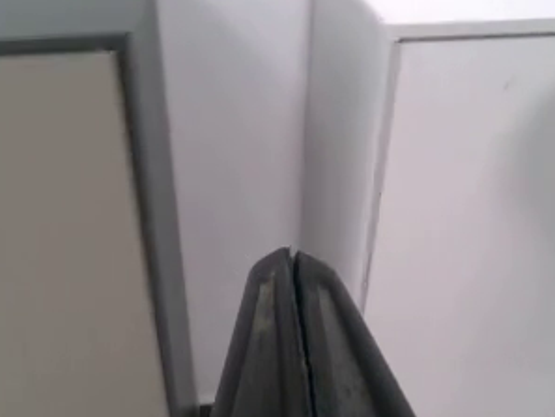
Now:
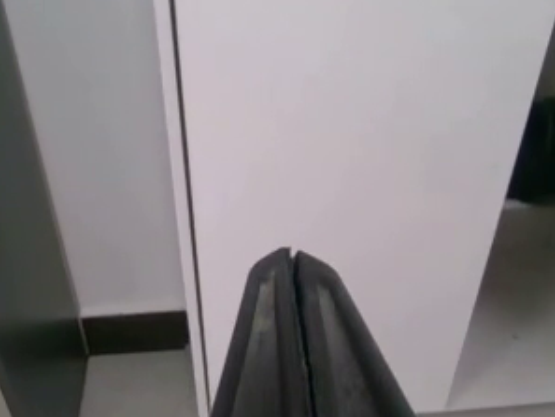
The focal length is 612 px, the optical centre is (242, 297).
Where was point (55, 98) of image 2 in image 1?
[206, 248]
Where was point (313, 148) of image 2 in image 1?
[448, 349]
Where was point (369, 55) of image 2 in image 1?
[497, 297]
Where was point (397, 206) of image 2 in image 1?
[502, 381]
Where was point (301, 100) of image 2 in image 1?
[446, 323]
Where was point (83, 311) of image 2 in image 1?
[202, 398]
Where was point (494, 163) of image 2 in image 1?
out of view
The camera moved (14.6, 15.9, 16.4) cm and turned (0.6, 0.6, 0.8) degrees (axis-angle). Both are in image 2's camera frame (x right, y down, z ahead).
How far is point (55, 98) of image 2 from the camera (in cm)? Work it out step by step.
Match in image 1: (206, 248)
Lens distortion: small
Without the rotation = (206, 248) rotated by (-0.6, -0.6, -0.8) degrees = (199, 255)
Shift in y = 255 - 98 = 157 px
Pixels from centre = 255 - 297 = -42 px
Depth = (focal length · move down - pixels from centre · move ahead) / shift = (612 · 15.9 - (-42) · 16.4) / 157 = (9730.8 - (-688.8)) / 157 = 10419.6 / 157 = 66.4 cm
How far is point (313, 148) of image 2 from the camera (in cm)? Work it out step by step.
Match in image 1: (448, 349)
Lens distortion: small
Without the rotation = (448, 349) rotated by (-0.6, -0.6, -0.8) degrees = (442, 352)
Shift in y = 352 - 148 = 204 px
Pixels from centre = 352 - 297 = 55 px
Depth = (focal length · move down - pixels from centre · move ahead) / shift = (612 · 15.9 - 55 · 16.4) / 204 = (9730.8 - 902) / 204 = 8828.8 / 204 = 43.3 cm
